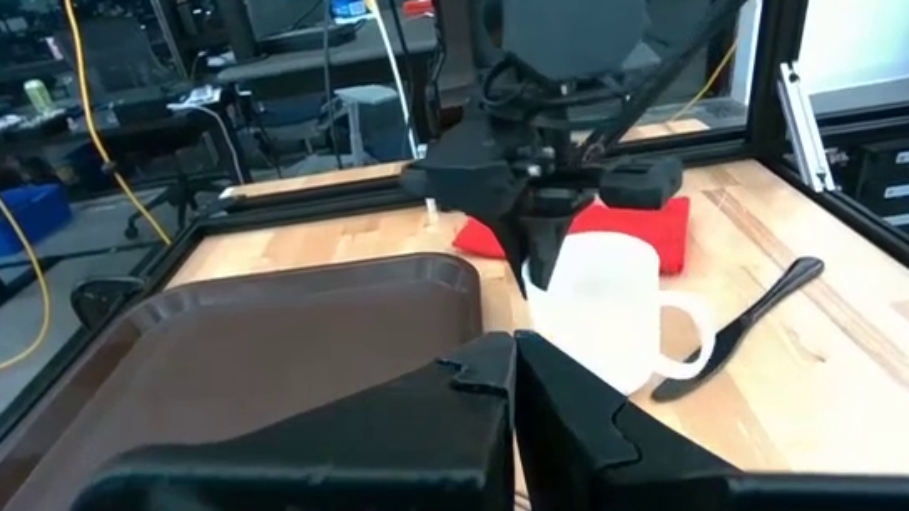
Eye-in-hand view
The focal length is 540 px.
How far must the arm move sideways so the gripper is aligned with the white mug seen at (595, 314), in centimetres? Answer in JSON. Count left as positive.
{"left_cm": -8.4}
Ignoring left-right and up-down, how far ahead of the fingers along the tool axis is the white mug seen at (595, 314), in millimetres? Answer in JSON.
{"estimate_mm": 214}
